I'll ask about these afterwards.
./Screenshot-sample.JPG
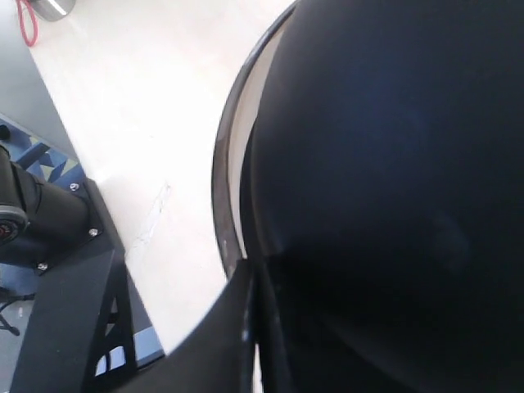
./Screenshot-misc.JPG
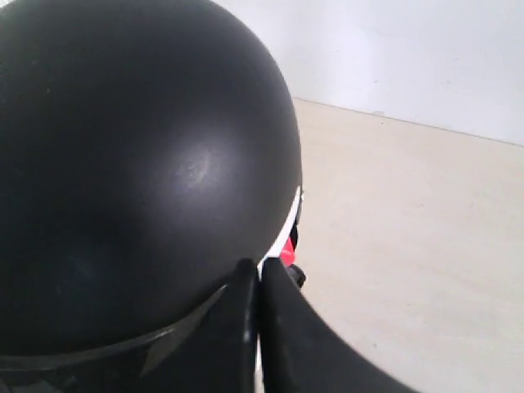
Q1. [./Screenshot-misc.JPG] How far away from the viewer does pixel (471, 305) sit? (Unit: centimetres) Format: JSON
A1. {"answer_cm": 47.5}

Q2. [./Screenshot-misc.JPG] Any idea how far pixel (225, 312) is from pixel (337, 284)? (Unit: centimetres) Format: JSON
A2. {"answer_cm": 45.5}

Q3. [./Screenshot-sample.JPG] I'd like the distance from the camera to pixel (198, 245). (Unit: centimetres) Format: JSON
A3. {"answer_cm": 48.7}

